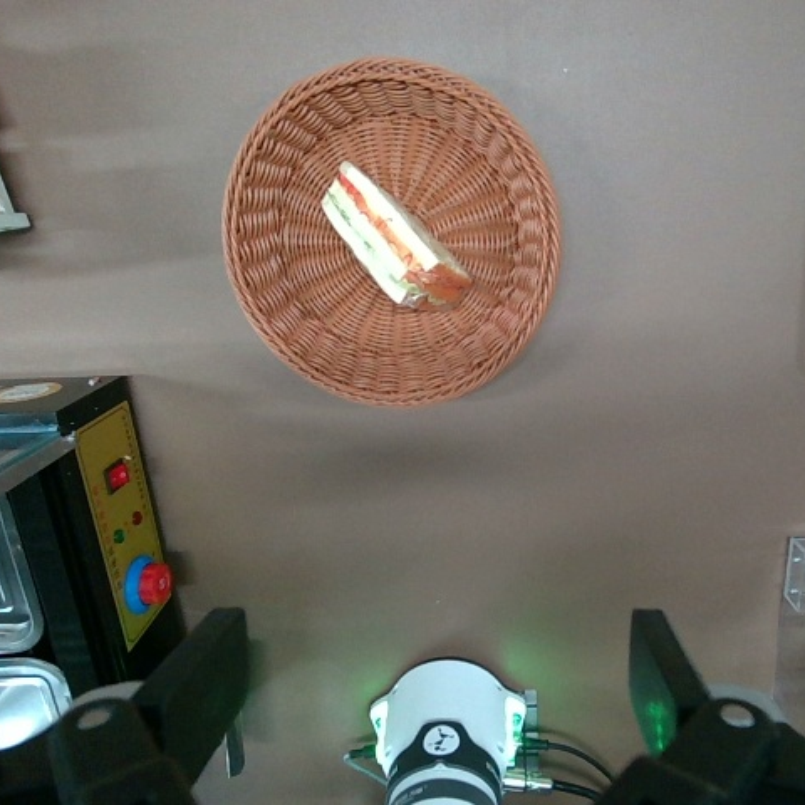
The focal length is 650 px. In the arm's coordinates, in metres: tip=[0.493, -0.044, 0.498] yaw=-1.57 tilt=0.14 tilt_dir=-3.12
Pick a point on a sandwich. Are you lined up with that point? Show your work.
Sandwich: pixel (393, 237)
Where the gripper would land: (474, 315)
Gap right in the image: about -0.063 m
Gap up in the image: about 0.078 m
Image right, in the arm's axes = (cos(yaw), sin(yaw)) = (cos(-1.57), sin(-1.57)) = (0.001, -1.000)
Image up, in the arm's axes = (-sin(yaw), cos(yaw)) = (1.000, 0.001)
Move = gap right * image right + gap up * image up = -0.063 * (0.001, -1.000) + 0.078 * (1.000, 0.001) = (0.078, 0.063) m
Goal = tip + move = (0.493, -0.044) + (0.078, 0.063) = (0.571, 0.019) m
Length of the move = sqrt(0.078^2 + 0.063^2) = 0.100 m
Lined up (within 0.02 m)? 0.100 >= 0.02, so no
